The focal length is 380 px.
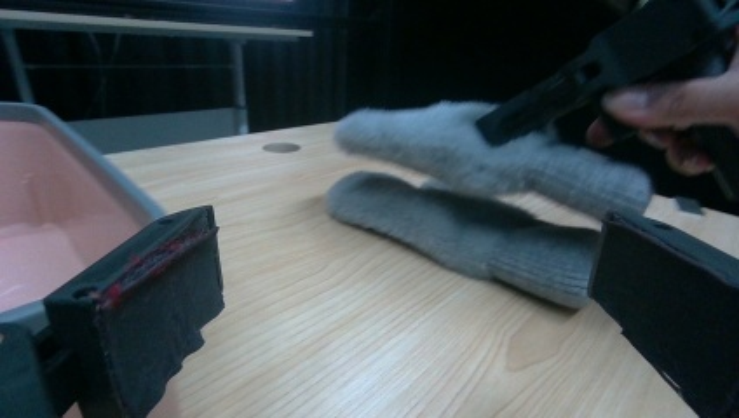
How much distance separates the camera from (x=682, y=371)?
67 millimetres

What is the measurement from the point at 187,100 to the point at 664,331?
1.873 meters

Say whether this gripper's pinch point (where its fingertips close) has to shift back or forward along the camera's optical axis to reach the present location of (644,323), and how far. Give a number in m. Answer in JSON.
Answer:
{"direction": "back", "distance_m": 0.039}

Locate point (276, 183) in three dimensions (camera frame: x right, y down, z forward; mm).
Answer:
(-98, -27, 395)

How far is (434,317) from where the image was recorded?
0.219 m

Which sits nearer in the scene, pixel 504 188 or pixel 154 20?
pixel 504 188

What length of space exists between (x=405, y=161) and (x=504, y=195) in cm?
7.0

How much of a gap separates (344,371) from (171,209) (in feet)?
0.746

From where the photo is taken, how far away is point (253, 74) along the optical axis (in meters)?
1.767

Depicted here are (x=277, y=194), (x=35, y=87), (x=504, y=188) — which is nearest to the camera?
(x=504, y=188)

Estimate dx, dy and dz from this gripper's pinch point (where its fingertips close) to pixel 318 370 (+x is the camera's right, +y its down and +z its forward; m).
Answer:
(-0.034, 0.069, 0.066)

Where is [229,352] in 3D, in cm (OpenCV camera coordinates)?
(-6.9, 7.1, 18.6)

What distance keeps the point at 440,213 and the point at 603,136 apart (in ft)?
0.372

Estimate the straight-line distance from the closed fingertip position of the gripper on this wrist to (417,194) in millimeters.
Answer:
188

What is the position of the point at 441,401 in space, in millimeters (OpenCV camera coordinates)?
(32, 86, 168)

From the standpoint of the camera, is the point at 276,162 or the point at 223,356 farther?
the point at 276,162

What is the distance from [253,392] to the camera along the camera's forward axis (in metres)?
0.166

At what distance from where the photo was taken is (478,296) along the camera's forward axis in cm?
23.9

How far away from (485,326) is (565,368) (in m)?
0.044

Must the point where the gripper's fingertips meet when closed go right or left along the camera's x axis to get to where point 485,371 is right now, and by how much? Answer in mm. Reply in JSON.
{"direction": "right", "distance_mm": 47}

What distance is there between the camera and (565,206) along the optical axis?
0.217 m

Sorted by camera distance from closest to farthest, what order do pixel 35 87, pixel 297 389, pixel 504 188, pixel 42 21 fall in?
1. pixel 297 389
2. pixel 504 188
3. pixel 42 21
4. pixel 35 87

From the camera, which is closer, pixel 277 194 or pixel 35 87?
pixel 277 194

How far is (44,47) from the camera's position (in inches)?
51.76

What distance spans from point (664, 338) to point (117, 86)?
1.840 m

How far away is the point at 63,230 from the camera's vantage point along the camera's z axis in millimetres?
269

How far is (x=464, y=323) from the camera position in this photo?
8.53 inches
